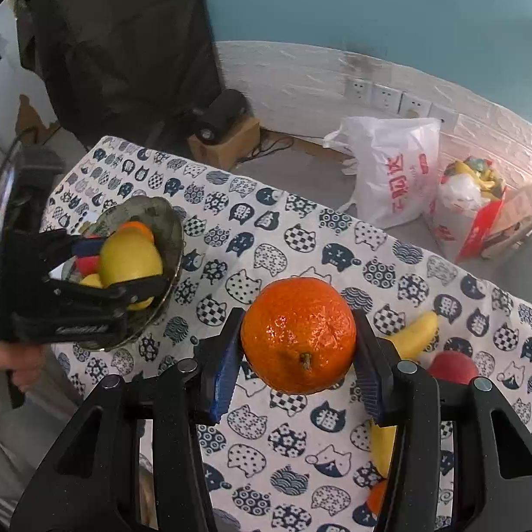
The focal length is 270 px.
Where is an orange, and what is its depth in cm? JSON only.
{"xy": [299, 334], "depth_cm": 8.8}
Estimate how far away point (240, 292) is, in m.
0.300
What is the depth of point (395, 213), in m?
0.730
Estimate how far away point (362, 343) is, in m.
0.089
